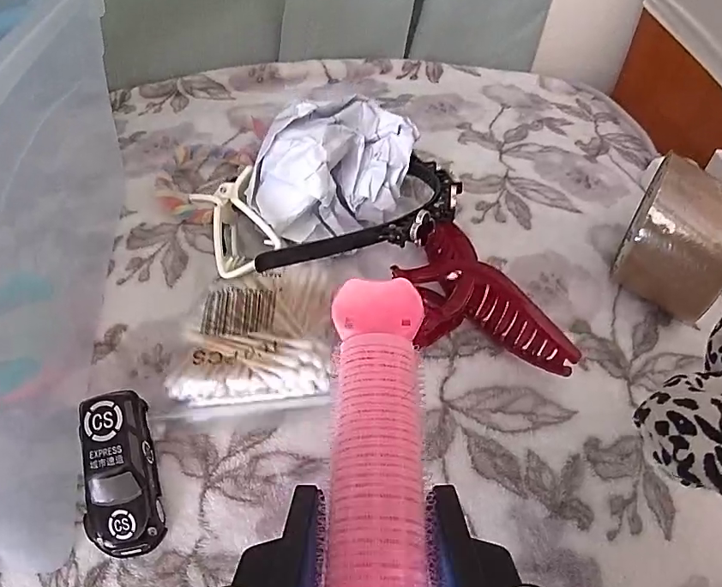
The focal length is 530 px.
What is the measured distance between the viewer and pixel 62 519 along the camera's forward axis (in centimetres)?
18.6

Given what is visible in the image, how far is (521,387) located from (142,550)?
0.604 ft

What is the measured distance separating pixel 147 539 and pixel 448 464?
129mm

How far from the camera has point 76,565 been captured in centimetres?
17.6

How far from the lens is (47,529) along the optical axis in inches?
6.89

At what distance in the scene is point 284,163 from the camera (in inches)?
8.98

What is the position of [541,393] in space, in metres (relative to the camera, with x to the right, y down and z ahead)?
(0.087, 0.047, 0.239)

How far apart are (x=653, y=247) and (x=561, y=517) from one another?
131 mm

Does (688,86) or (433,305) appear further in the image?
(688,86)

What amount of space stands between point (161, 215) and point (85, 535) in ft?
0.648

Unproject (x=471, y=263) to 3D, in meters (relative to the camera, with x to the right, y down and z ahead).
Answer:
(0.049, -0.014, 0.232)

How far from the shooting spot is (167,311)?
26.4 cm

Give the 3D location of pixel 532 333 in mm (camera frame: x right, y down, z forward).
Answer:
(72, 16, 213)

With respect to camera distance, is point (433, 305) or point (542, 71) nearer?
point (433, 305)

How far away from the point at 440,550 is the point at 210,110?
38.4 cm

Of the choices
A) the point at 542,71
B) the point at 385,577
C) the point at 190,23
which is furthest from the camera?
the point at 542,71

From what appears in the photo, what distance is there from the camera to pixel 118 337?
0.253 metres

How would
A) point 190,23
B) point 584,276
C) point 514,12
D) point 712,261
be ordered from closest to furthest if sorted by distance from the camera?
point 712,261 → point 584,276 → point 190,23 → point 514,12

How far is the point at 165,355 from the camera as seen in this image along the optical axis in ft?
0.811

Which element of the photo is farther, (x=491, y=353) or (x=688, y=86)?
(x=688, y=86)

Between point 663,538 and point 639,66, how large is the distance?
0.382 metres

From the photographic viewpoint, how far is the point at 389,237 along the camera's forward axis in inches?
9.84

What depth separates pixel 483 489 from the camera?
208mm
